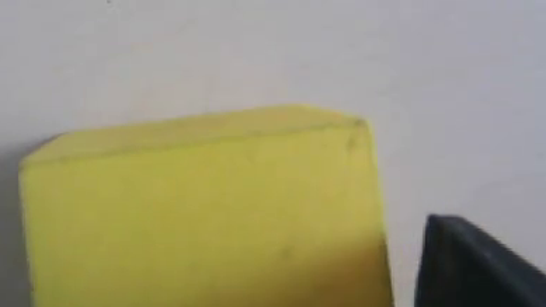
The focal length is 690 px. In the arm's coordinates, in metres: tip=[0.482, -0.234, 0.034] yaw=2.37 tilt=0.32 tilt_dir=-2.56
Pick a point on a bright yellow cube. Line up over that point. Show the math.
Bright yellow cube: pixel (212, 285)
Spot straight below the gripper: (204, 262)
Error right in the image ≈ 0.001 m
Error up in the image ≈ -0.001 m
Image right, in the arm's axes = (cos(yaw), sin(yaw)) = (cos(2.37), sin(2.37)) = (-0.717, 0.697)
Image up, in the arm's axes = (-sin(yaw), cos(yaw)) = (-0.697, -0.717)
Move = error right × image right + error up × image up = 0.001 × (-0.717, 0.697) + (-0.001) × (-0.697, -0.717) = (0.000, 0.001) m
Target = tip + move = (0.482, -0.234) + (0.000, 0.001) = (0.482, -0.233) m
Length of the move = √(0.000² + 0.001²) = 0.001 m
Already lined up (within 0.02 m)? 0.001 < 0.02, so yes
